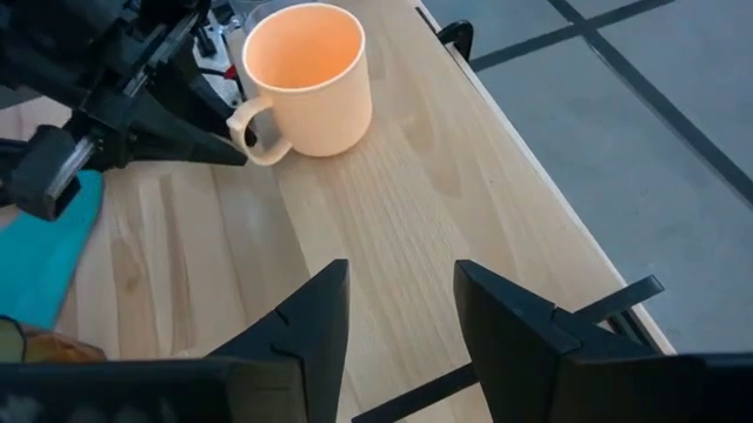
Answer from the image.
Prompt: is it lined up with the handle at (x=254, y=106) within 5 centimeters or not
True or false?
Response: False.

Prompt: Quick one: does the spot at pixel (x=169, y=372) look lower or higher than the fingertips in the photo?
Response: Lower.

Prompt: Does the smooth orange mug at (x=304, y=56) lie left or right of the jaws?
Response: Left.

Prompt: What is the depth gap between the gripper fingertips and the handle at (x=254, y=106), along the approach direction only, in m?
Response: About 0.171 meters.

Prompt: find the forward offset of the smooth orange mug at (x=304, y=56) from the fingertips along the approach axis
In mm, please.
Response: About 221 millimeters.

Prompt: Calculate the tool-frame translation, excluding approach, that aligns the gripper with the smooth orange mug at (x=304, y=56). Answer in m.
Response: 0.065 meters left / 0.063 meters up.

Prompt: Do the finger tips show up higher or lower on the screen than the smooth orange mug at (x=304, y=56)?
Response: Lower.

